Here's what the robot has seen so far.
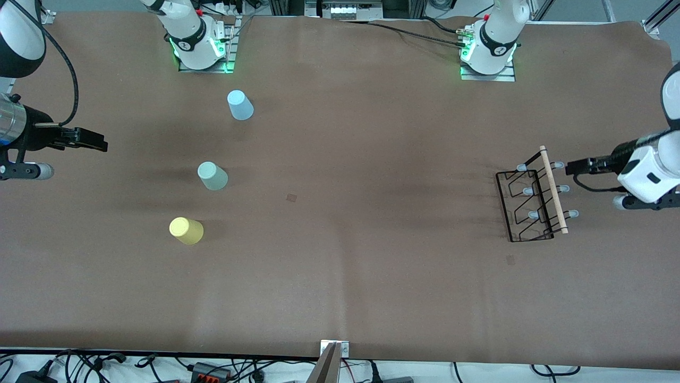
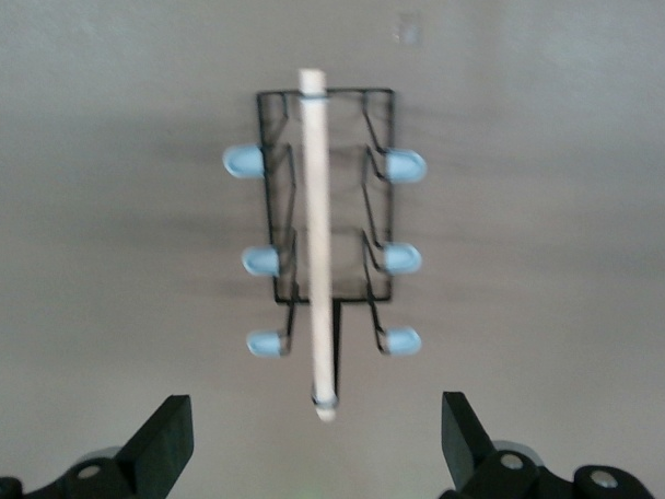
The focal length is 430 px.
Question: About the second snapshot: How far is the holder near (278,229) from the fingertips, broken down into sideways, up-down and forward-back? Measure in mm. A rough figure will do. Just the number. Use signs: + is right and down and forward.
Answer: -62, -49, 297

